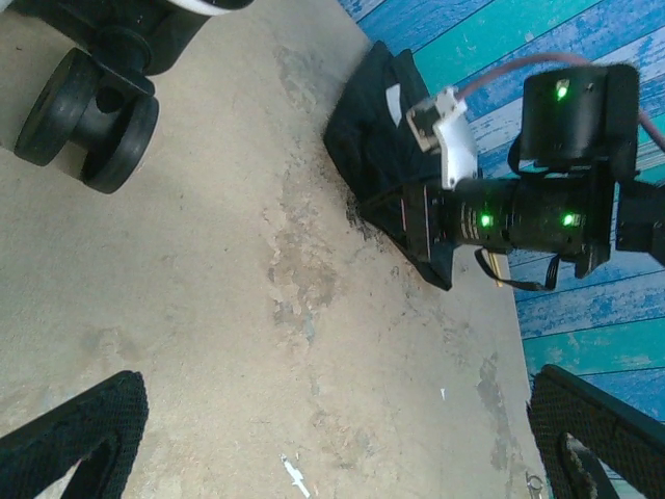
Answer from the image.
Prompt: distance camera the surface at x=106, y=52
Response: 188 mm

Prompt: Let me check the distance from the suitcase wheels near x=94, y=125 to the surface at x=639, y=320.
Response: 842 mm

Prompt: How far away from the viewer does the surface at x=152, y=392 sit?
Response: 215 mm

